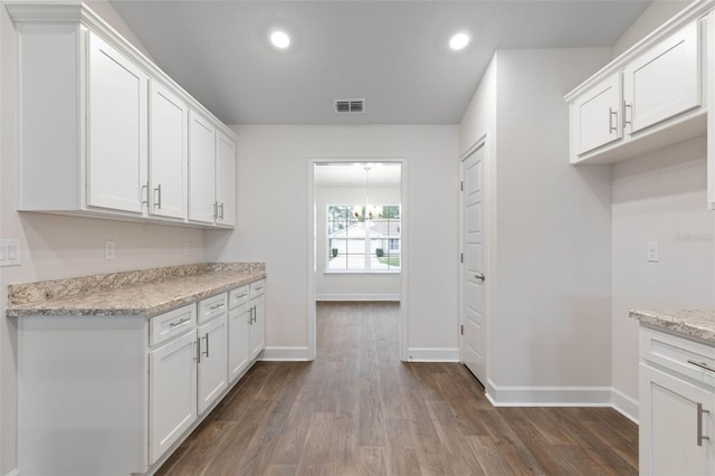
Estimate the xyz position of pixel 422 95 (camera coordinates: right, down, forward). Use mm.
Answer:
(628, -1369, 3318)

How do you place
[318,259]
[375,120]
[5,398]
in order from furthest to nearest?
[318,259]
[375,120]
[5,398]

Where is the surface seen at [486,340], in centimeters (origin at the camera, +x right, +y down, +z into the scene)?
(109, 86, 291)

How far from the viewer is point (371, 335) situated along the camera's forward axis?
4746mm

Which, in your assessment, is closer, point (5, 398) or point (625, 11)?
point (5, 398)

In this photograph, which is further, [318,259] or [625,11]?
[318,259]

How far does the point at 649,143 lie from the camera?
83.7 inches

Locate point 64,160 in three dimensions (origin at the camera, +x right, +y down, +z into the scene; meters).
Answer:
(-1.47, -0.39, 1.73)

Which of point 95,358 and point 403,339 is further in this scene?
point 403,339

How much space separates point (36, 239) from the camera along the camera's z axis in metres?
1.84

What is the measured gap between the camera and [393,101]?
3.38m

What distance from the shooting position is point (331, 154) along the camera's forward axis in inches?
148

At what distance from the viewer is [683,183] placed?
210 cm

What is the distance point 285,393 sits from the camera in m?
2.92

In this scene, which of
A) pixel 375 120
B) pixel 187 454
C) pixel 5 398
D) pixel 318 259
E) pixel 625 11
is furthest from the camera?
pixel 318 259

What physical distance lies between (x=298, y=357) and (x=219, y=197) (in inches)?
73.3

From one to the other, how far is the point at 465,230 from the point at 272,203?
207cm

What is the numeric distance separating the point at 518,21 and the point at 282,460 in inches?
133

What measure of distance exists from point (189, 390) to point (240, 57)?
101 inches

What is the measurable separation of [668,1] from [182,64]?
11.8 feet

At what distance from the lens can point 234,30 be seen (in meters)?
2.67

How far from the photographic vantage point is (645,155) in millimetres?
2365

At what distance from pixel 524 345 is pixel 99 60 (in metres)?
3.32
